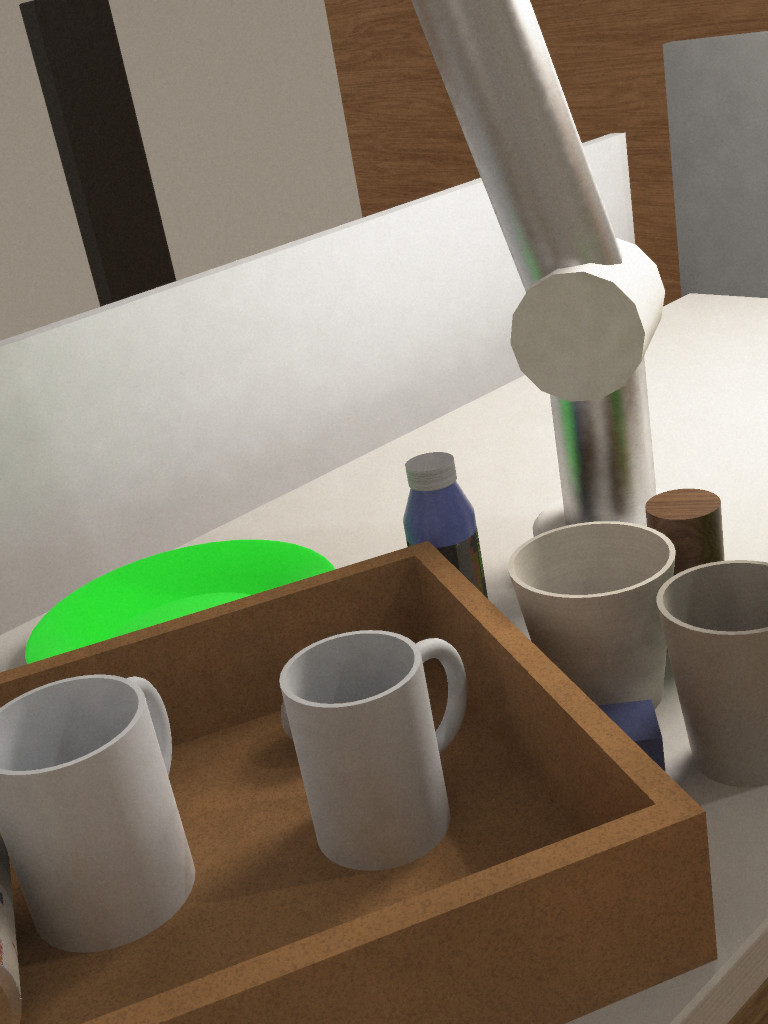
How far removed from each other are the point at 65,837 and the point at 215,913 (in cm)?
8.4

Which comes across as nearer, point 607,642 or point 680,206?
point 607,642

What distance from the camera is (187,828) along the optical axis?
633 mm

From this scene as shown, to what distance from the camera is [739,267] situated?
4.405 feet

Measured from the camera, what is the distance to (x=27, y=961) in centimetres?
56.2

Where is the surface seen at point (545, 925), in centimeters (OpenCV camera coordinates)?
(6.1, 15.7, 46.0)

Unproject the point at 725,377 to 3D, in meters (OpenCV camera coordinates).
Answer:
(0.317, -0.125, 1.125)

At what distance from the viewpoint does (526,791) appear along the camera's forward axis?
0.613 m

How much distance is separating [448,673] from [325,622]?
11.5 cm

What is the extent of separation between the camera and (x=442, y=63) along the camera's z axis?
70.4 centimetres

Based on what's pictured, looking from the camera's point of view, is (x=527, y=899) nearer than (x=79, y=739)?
Yes

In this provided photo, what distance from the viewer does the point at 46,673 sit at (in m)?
0.667

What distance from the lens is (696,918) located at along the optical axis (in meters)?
0.485

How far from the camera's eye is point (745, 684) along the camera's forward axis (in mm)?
559

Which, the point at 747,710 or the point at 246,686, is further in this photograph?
the point at 246,686

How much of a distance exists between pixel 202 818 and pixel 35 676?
0.122 meters

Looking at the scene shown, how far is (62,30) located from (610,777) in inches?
137.71
